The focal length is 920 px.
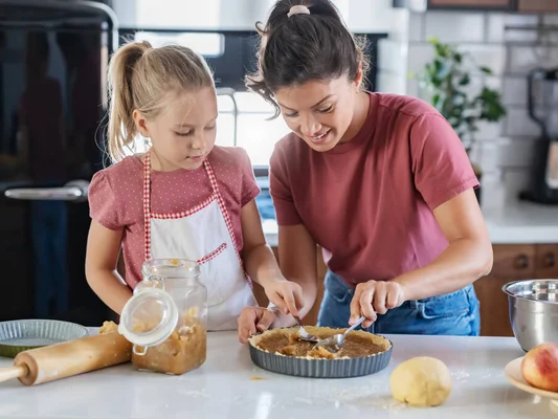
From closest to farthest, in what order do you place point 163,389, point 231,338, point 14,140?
point 163,389, point 231,338, point 14,140

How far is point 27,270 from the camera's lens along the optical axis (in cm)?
290

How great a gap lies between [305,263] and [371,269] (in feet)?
0.47

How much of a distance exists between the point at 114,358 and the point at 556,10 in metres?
2.28

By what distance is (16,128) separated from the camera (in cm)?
283

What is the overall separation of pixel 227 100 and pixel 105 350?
79.9 inches

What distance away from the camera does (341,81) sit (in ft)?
5.70

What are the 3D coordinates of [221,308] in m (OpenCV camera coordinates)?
(-0.12, 0.20, 1.88)

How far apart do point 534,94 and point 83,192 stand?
1690 mm

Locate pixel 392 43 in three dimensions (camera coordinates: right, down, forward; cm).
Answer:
(42, -62, 342)

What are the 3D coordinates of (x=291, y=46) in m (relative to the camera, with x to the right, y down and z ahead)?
(0.02, -0.30, 1.70)

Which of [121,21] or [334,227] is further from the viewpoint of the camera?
[121,21]

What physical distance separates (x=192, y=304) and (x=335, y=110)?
19.0 inches

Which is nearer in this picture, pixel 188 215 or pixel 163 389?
pixel 163 389

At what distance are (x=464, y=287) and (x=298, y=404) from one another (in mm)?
664

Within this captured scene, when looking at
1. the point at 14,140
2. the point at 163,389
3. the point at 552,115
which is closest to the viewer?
the point at 163,389

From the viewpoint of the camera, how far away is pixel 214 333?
1.78 m

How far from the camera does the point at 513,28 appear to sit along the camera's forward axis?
3440 millimetres

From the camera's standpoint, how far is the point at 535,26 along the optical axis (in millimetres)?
3458

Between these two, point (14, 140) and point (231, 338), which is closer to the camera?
point (231, 338)

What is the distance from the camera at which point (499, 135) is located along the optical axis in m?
3.48

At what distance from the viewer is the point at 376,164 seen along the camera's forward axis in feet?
6.23

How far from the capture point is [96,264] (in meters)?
1.83
